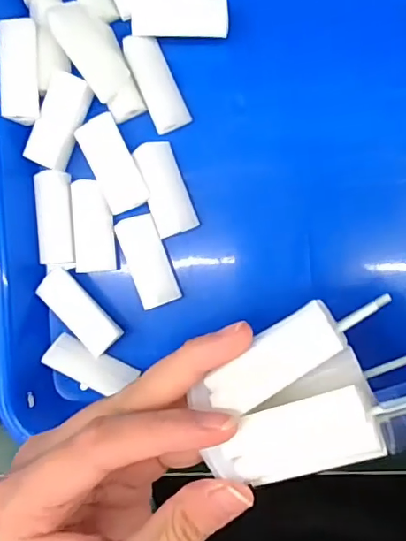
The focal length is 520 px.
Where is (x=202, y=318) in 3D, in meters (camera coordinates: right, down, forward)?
(0.000, 0.025, 0.268)

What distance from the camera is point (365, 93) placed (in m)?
0.259

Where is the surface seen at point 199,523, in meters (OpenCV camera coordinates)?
(-0.001, 0.080, 0.165)

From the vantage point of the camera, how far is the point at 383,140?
0.259m

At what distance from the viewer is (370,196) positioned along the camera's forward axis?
26.2 cm

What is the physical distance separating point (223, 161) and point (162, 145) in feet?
0.104

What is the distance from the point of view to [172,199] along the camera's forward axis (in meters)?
0.263

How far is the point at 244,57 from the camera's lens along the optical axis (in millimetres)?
260

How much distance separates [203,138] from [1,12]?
112mm

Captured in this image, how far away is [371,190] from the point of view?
26.2 cm

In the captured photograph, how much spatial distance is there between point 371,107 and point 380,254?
75mm

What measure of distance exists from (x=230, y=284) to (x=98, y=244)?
7.0 centimetres

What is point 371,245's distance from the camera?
0.863 feet

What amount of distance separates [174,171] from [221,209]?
31mm

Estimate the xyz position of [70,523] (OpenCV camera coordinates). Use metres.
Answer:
(-0.046, 0.089, 0.184)

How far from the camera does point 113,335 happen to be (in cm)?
26.8

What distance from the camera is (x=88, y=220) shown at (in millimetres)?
264

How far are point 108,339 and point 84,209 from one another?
67mm
